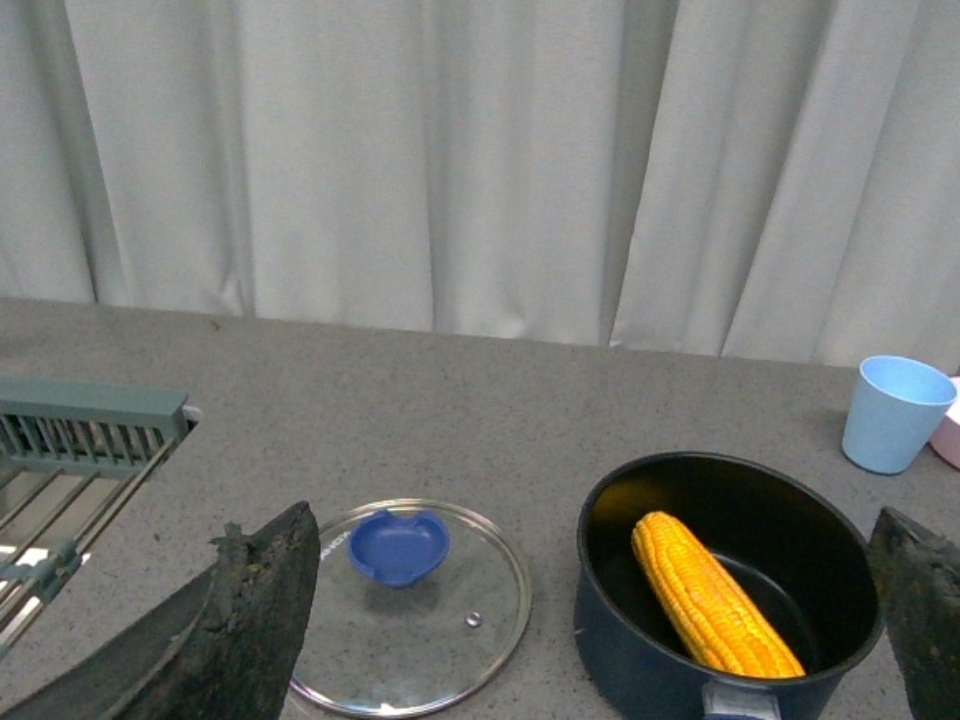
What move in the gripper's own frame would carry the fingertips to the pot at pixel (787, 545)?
15.9 cm to the right, then 22.6 cm down, then 24.7 cm forward
